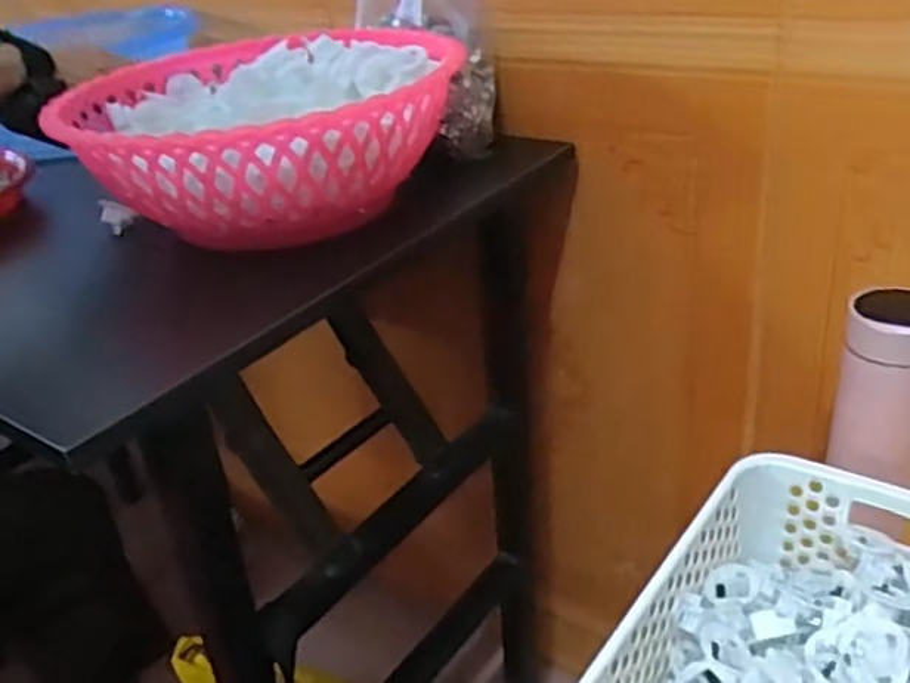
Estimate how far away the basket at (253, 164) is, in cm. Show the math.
Endpoints: (40, 126), (464, 60)
True span ≈ 34.2 cm
Span in the image = √((464 − 40)² + (126 − 60)²) = 429 px
Focal length ≈ 870 px
Distance from the camera = focal length × true span / span in the image = 870 × 34.2 / 429 = 69.4 cm
